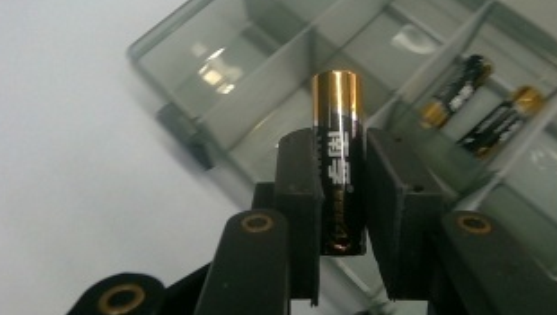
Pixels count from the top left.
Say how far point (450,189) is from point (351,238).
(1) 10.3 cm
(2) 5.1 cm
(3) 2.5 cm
1
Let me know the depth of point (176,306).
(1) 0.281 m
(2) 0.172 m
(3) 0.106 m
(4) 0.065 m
4
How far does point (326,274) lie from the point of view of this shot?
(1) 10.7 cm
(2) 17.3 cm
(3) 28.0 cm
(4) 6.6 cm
2
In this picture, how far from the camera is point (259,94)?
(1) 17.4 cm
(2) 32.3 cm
1
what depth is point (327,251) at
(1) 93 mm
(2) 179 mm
1
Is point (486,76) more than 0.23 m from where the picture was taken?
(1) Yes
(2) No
2
